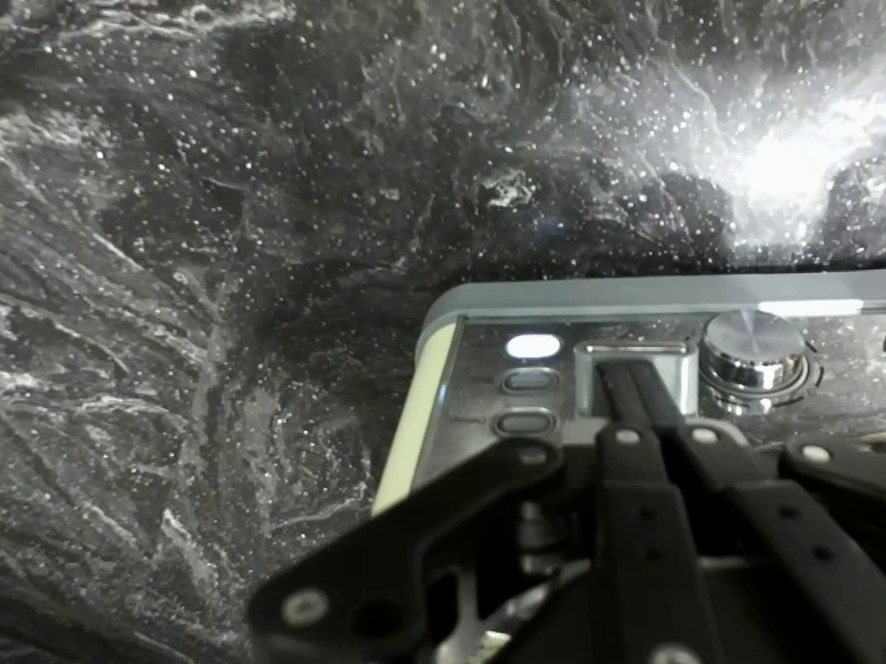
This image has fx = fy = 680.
Q: How far does the camera sit from the round knob? Use a full sentence.
A: The range from the camera to the round knob is 0.190 meters.
Q: Can the hand, opened 0.01 meters, get around the round knob? Return a boolean.
A: false
